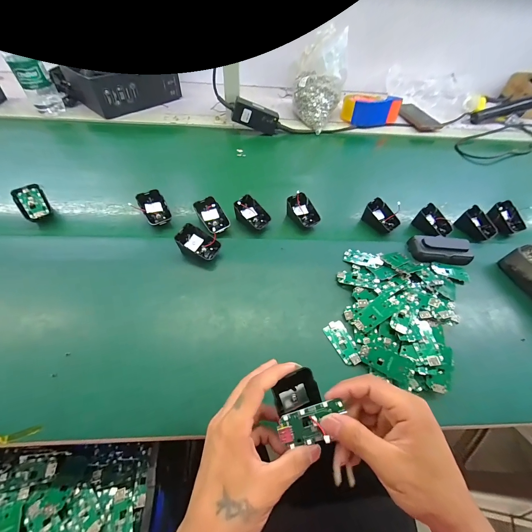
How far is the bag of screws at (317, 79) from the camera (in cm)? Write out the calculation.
Endpoints: (334, 24), (308, 128)
True span ~ 28.5 cm
Apparent span = sqrt((334 - 308)**2 + (128 - 24)**2) = 107 px
Focal length ~ 260 px
Depth = focal length * true span / apparent span = 260 * 28.5 / 107 = 69.3 cm
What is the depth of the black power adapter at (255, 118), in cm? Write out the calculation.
Endpoints: (233, 109), (277, 127)
True span ~ 12.2 cm
Apparent span = sqrt((277 - 233)**2 + (127 - 109)**2) = 48 px
Depth = focal length * true span / apparent span = 260 * 12.2 / 48 = 66.1 cm
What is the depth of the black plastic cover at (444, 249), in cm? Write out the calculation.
Endpoints: (407, 247), (473, 254)
True span ~ 12.2 cm
Apparent span = sqrt((473 - 407)**2 + (254 - 247)**2) = 66 px
Depth = focal length * true span / apparent span = 260 * 12.2 / 66 = 48.1 cm
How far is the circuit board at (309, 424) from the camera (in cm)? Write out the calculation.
Endpoints: (278, 433), (346, 411)
True span ~ 6.4 cm
Apparent span = sqrt((346 - 278)**2 + (433 - 411)**2) = 71 px
Depth = focal length * true span / apparent span = 260 * 6.4 / 71 = 23.4 cm
